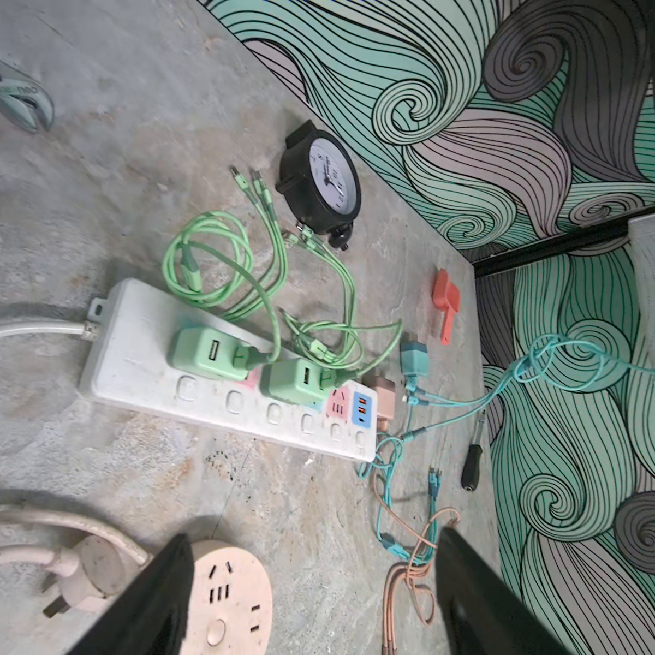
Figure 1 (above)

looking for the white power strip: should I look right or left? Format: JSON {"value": "left"}
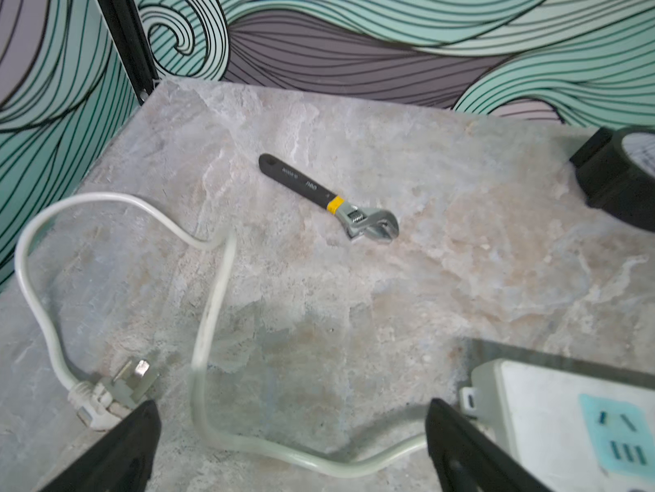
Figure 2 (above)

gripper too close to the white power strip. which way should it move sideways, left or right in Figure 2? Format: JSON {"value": "left"}
